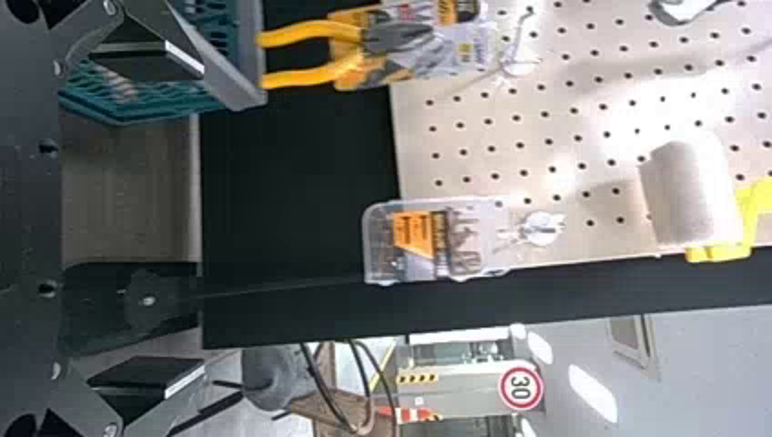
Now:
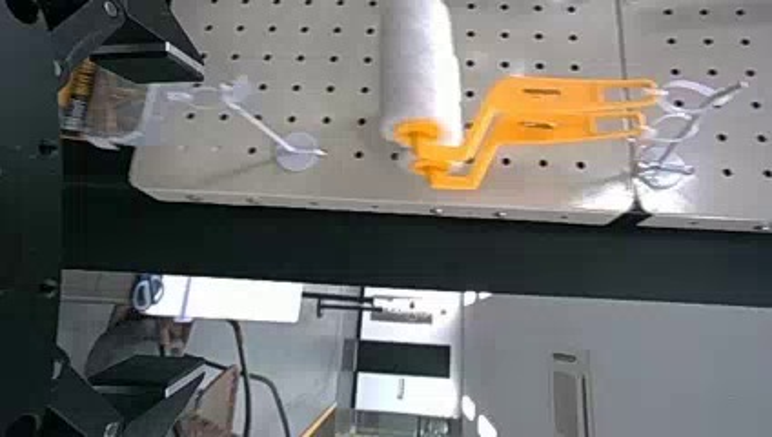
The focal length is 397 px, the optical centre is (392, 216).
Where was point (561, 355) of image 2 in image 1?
hidden
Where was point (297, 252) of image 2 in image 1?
[541, 299]
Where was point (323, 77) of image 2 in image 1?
[544, 159]
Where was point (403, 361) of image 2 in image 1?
hidden
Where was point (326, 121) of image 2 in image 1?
[557, 198]
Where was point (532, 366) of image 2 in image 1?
hidden
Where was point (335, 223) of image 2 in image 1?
[566, 272]
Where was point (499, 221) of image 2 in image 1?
hidden
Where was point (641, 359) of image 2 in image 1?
hidden
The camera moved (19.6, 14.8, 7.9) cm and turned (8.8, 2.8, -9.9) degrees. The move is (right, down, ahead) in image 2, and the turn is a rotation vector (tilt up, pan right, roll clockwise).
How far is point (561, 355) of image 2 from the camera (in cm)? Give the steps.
In image 1: hidden, so can't triangulate
Depth by eye ≈ 286.5 cm
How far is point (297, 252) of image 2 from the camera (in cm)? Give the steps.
In image 1: (541, 299)
Lens distortion: small
Without the rotation = (541, 299) rotated by (-8.8, -2.8, 9.9) degrees = (504, 387)
Disparity in x = 504 − 297 = 207 px
Pixels from centre = 504 − 392 = 112 px
Depth = (focal length × move right − pixels from centre × move ahead) / disparity = (397 × 19.6 − 112 × 7.9) / 207 = (7781.2 − 884.8) / 207 = 6896.4 / 207 = 33.3 cm
